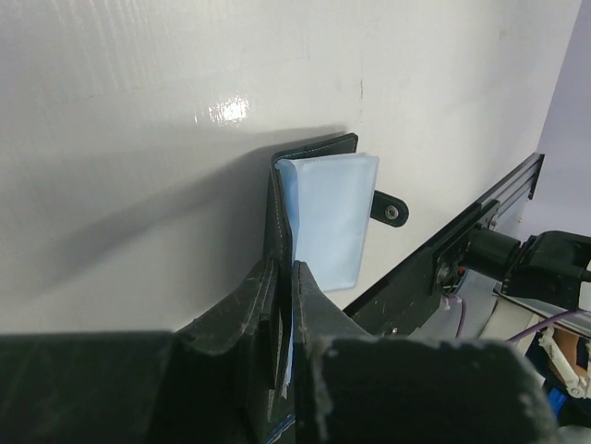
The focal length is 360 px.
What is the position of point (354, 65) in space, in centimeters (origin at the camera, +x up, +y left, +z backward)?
(10.1, -3.5, -22.8)

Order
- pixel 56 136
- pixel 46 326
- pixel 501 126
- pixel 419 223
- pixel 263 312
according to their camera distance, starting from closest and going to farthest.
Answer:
1. pixel 263 312
2. pixel 56 136
3. pixel 46 326
4. pixel 419 223
5. pixel 501 126

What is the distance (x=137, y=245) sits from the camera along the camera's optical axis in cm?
16.8

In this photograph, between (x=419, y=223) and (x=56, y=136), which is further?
(x=419, y=223)

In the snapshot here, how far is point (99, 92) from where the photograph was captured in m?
0.135

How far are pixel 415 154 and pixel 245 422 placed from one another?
300 mm

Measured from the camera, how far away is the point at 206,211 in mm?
188

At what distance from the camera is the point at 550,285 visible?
1.368 ft

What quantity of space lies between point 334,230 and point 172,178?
0.327ft

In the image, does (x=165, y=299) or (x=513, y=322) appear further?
(x=513, y=322)

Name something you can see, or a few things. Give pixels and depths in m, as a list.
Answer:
- pale panel (328,223): 0.216 m

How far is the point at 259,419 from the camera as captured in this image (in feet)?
0.232

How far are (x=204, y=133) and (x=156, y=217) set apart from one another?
0.150ft

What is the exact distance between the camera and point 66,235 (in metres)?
0.144

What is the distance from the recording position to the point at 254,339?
0.072 metres

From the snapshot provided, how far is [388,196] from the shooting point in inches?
9.55

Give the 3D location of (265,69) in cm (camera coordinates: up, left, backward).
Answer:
(7.9, 1.7, -18.3)

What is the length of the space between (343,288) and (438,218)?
0.221 metres
